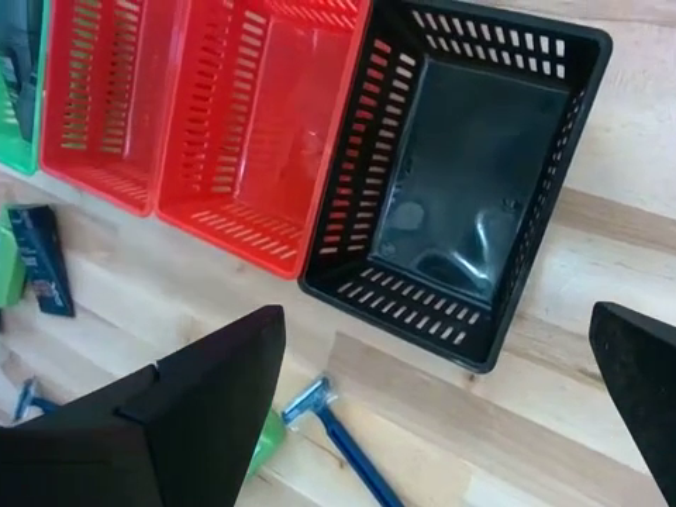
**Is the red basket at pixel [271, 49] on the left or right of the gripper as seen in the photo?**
left

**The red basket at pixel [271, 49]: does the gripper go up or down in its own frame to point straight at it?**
up

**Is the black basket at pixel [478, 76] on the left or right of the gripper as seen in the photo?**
right

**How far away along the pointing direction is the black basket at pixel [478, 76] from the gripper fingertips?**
17.0 cm

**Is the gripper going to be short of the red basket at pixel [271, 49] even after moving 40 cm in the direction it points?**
nope

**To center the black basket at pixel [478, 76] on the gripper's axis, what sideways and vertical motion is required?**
right: 2.9 cm; up: 5.7 cm

